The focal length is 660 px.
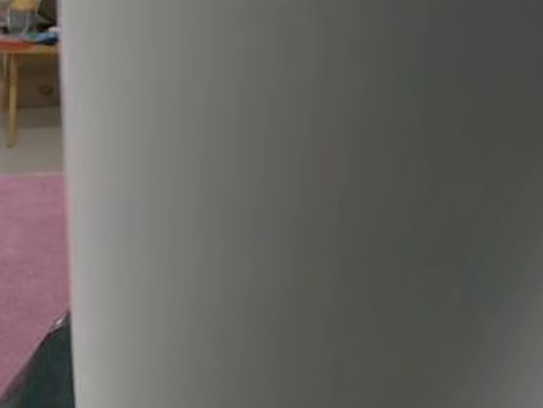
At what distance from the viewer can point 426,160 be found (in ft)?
0.152

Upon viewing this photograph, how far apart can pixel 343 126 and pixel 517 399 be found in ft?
0.093

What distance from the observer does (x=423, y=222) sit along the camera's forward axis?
4.8cm

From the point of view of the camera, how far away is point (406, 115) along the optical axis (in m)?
0.045

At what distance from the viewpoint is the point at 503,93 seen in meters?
0.045

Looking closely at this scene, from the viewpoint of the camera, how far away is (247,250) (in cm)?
4.9

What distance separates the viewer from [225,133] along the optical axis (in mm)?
46

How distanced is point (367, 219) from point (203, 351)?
0.017 metres

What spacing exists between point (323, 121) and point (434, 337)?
0.063ft

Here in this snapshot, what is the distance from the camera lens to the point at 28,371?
0.069 meters

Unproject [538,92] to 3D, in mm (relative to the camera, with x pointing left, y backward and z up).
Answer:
(-17, -46, 7)

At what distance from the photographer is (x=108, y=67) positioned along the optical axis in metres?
0.050

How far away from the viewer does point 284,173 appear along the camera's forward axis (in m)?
0.046

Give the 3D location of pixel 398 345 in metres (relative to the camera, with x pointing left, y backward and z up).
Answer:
(-0.010, -0.051, -0.011)

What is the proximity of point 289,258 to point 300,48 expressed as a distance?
0.015m

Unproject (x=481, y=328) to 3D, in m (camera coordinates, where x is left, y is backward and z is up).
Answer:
(-0.016, -0.052, -0.010)
